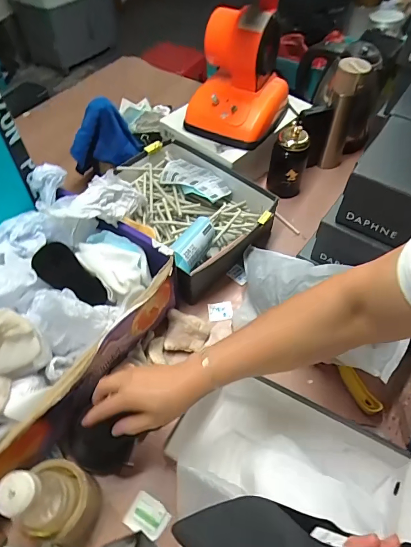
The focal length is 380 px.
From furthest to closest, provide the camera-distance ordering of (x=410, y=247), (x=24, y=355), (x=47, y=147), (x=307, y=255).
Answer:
(x=47, y=147), (x=307, y=255), (x=24, y=355), (x=410, y=247)

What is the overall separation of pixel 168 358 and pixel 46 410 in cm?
22.4

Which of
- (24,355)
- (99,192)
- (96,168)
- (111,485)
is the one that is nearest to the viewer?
(24,355)

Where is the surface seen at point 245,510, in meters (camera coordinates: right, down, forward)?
(0.037, 0.217, 0.345)

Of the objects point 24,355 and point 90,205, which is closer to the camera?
point 24,355

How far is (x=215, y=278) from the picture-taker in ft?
2.407

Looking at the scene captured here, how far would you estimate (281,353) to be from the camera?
1.393 feet

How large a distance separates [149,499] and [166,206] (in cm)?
51.0

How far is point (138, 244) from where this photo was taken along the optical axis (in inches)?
23.98

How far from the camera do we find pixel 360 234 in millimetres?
560

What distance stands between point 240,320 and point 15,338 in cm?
35.6

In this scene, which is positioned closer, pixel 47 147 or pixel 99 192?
pixel 99 192

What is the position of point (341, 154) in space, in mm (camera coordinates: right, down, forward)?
(339, -298, 944)

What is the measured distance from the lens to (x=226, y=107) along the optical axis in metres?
0.785

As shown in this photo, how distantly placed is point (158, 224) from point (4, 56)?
2194 millimetres

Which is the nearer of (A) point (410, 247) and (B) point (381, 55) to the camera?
(A) point (410, 247)

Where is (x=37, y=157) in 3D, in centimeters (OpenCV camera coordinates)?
(-45.6, -31.6, 102.4)

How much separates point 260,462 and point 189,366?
0.456ft

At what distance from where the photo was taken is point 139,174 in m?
0.811

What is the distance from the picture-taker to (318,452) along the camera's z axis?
0.559 m

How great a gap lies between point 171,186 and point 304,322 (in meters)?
0.479

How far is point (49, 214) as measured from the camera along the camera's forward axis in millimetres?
548

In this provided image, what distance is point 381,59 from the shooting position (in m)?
0.860
